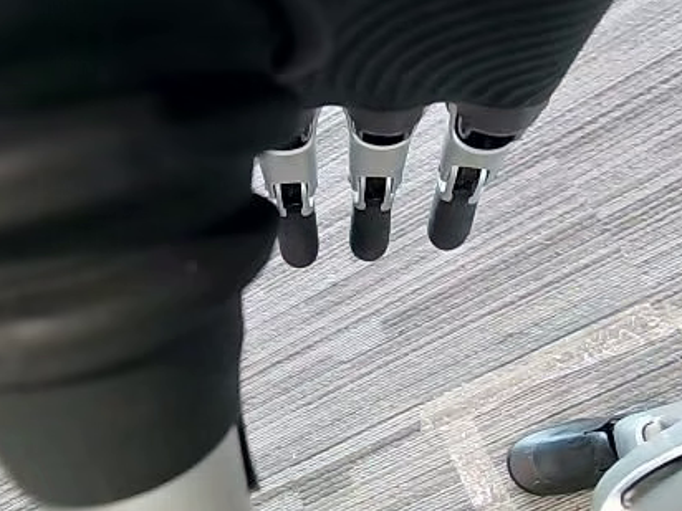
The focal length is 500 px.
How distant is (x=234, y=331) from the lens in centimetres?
6.4

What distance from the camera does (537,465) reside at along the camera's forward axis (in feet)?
1.62

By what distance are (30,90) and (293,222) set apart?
0.12m

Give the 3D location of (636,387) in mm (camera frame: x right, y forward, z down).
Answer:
(307, 514, 138)

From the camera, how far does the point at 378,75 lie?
0.08m

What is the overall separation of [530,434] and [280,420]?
296 millimetres

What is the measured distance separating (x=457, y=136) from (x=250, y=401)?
57.4 centimetres

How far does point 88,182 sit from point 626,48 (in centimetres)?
71.2

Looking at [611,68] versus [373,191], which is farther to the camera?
[611,68]

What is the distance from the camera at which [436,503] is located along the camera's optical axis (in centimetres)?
54.4

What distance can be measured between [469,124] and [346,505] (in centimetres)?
56.0

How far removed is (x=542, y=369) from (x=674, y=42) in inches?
16.29

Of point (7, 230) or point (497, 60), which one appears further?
point (497, 60)

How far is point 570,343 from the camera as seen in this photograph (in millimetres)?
544

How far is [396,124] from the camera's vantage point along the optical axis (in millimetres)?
122

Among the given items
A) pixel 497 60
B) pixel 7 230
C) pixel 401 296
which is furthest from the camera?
pixel 401 296

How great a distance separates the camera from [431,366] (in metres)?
0.58

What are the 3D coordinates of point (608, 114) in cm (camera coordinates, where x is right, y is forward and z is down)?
(31.3, 59.7, -16.4)

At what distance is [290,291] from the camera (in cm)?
66.4

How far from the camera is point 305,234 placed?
0.560 feet

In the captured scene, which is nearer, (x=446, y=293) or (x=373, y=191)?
(x=373, y=191)

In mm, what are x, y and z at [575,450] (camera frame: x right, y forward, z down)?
(225, 474, 189)

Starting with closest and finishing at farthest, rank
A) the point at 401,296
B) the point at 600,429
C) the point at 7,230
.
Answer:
the point at 7,230, the point at 600,429, the point at 401,296
